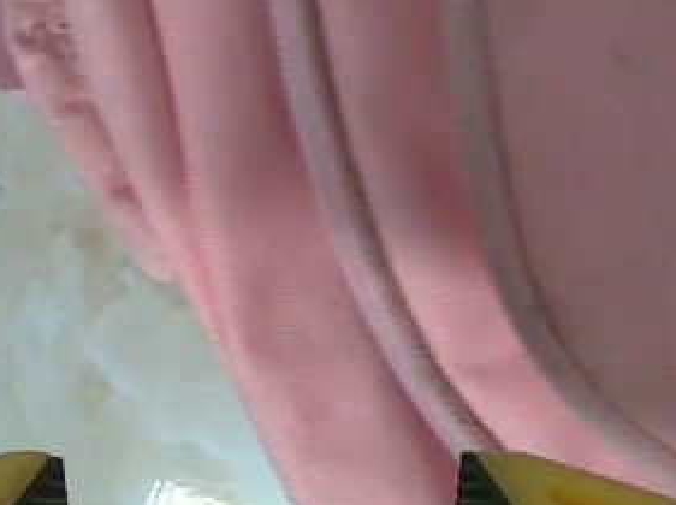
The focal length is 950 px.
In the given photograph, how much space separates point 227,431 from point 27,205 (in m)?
0.081

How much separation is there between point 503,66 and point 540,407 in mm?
47

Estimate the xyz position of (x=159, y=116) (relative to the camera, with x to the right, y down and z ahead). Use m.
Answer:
(-0.028, -0.022, 0.148)

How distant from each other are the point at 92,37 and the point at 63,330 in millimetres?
123

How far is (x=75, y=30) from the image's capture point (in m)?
0.147

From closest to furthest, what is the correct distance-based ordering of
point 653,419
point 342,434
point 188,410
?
1. point 653,419
2. point 342,434
3. point 188,410

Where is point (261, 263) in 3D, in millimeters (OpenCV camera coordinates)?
(-12, 1, 145)

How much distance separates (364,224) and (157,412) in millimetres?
128

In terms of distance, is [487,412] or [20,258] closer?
[487,412]

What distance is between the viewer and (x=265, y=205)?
0.144 meters

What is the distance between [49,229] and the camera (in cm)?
24.9

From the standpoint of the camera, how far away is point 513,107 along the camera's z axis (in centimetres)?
12.4

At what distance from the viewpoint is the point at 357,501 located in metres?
0.149

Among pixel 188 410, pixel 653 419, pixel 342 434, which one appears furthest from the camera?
pixel 188 410

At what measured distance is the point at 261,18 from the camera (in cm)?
14.0

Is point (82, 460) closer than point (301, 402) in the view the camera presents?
No

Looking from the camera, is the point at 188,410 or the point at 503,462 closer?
the point at 503,462

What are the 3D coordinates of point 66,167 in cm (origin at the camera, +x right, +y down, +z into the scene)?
(-7.2, -2.2, 24.5)

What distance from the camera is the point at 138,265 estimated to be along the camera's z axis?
0.240m

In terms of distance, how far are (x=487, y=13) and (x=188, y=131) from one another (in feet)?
0.163

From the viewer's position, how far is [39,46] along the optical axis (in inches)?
6.73

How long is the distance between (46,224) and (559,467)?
0.622 feet

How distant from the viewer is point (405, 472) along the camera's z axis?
14.6cm
